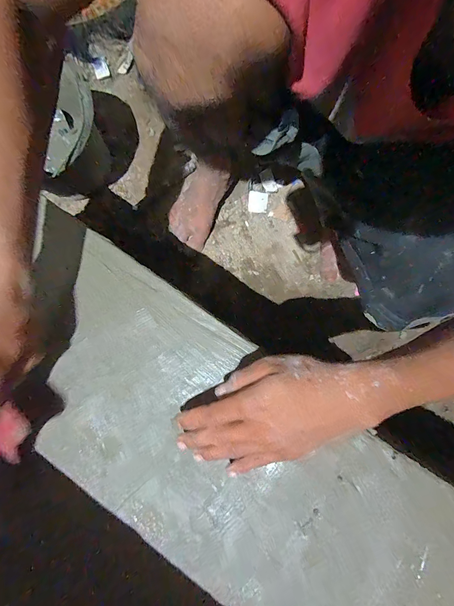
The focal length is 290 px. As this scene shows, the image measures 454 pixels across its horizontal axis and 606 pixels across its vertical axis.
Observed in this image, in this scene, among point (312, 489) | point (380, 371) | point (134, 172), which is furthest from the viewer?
point (134, 172)

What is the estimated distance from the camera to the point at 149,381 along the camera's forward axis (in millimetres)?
349

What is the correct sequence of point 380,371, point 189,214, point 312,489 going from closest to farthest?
point 380,371 → point 312,489 → point 189,214

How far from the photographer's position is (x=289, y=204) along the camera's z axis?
2.097ft

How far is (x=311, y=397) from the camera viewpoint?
0.25m

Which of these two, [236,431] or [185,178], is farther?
[185,178]

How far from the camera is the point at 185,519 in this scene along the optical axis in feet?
1.07

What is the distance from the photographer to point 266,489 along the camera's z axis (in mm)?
320

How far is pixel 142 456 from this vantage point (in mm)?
337

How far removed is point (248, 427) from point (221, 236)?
0.45 metres

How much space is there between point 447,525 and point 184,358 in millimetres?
332

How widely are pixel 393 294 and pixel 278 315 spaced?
28.7 cm

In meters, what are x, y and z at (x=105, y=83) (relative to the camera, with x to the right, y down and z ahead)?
(-0.293, -0.535, 0.710)

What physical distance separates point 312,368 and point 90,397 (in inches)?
10.13

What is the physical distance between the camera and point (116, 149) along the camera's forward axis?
658 millimetres

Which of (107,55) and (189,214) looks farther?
(107,55)

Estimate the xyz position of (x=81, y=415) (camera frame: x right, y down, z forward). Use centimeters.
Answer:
(-16.7, 12.9, 34.7)

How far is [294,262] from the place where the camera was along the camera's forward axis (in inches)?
24.49

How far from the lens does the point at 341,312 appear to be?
0.60 metres

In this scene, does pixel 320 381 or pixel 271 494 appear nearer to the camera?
pixel 320 381

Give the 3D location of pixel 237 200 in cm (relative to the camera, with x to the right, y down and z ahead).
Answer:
(2.4, -23.3, 65.2)

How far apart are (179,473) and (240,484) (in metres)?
0.07

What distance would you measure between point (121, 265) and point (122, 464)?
232 mm
